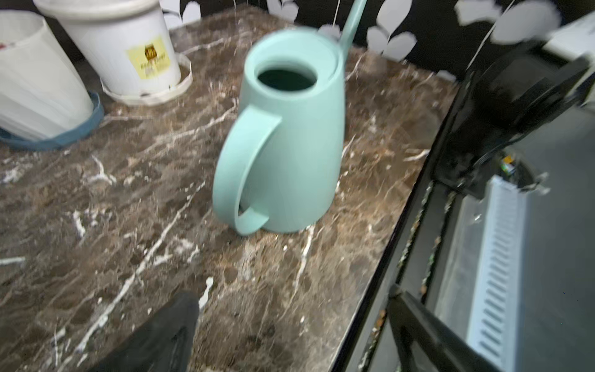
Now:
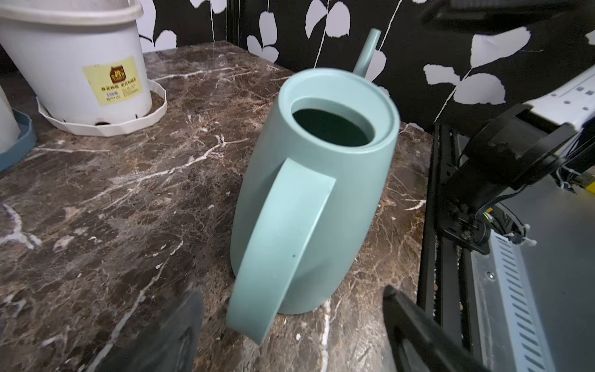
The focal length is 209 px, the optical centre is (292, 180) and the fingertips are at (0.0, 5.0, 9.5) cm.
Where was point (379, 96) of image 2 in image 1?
[331, 49]
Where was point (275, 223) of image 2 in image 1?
[233, 147]
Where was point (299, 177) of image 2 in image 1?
[255, 120]
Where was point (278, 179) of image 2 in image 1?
[240, 122]
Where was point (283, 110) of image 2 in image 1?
[247, 72]
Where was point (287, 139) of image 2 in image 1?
[249, 91]
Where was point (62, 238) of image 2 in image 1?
[128, 177]
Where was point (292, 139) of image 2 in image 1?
[251, 90]
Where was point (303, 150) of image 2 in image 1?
[259, 98]
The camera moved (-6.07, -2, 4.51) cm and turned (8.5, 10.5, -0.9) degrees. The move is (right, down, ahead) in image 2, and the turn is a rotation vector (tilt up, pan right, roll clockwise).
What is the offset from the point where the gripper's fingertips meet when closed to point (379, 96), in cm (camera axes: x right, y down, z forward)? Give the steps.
Match in image 1: (331, 49)
Lens distortion: small
Without the rotation = (331, 49) rotated by (-8.5, -10.5, 0.9) degrees = (292, 91)
Disparity in x = 292 - 379 = -87 px
Pixels from centre = 292 - 292 = 0 px
Depth = (focal length · move right - pixels from centre · move ahead) / disparity = (209 · (-6.07) - 0 · 4.51) / (-87) = (-1268.63 - 0) / (-87) = -1268.63 / (-87) = 14.6 cm
Right of the camera ≈ 6.1 cm
Down from the camera ≈ -5.5 cm
From the fingertips = (right, down, depth) - fingertips = (6.1, -5.5, 14.6) - (0.0, 5.0, 9.5) = (6.1, -10.5, 5.1) cm
Between the fingers? no
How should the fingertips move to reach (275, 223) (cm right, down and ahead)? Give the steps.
Match in image 1: (233, 147)
Lens distortion: small
Without the rotation = (233, 147) rotated by (-8.5, -10.5, 0.9) degrees = (190, 176)
Disparity in x = 190 - 275 = -85 px
Pixels from centre = 190 - 292 = -102 px
Depth = (focal length · move right - pixels from centre · move ahead) / disparity = (209 · (-6.07) - (-102) · 4.51) / (-85) = (-1268.63 - (-460.02)) / (-85) = -808.61 / (-85) = 9.5 cm
Right of the camera ≈ -0.7 cm
Down from the camera ≈ 1.8 cm
From the fingertips = (right, down, depth) - fingertips = (-0.7, 1.8, 9.5) - (0.0, 5.0, 9.5) = (-0.7, -3.2, 0.0) cm
Between the fingers? no
